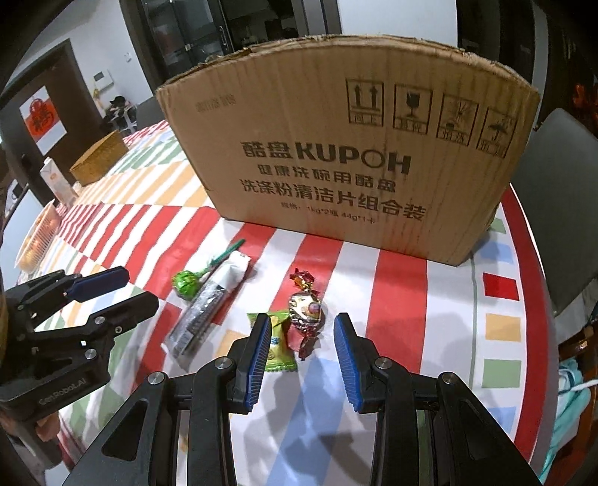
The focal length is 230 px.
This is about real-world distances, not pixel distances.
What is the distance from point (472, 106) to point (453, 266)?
13.1 cm

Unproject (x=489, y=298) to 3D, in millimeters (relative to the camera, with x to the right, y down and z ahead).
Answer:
(149, 32, 137)

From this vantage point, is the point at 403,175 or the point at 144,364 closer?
the point at 403,175

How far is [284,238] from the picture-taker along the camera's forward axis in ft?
0.662

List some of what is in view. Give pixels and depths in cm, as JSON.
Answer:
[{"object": "foil candy", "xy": [307, 310], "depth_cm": 14.5}]

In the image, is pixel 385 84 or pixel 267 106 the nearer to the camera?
pixel 385 84

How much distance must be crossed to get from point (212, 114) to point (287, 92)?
5.4 centimetres

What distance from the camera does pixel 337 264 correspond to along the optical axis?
17.9 centimetres

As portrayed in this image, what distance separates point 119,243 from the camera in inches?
9.92

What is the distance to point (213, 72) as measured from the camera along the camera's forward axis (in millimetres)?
88

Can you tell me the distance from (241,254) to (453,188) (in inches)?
6.31

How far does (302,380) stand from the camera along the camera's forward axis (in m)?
0.134

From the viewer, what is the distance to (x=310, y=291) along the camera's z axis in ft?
0.528

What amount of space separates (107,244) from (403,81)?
39.2 centimetres

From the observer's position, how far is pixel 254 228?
215mm

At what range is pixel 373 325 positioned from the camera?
14.7cm

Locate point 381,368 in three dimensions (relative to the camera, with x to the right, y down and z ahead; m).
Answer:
(0.029, 0.041, 0.075)

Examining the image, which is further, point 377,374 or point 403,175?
point 403,175
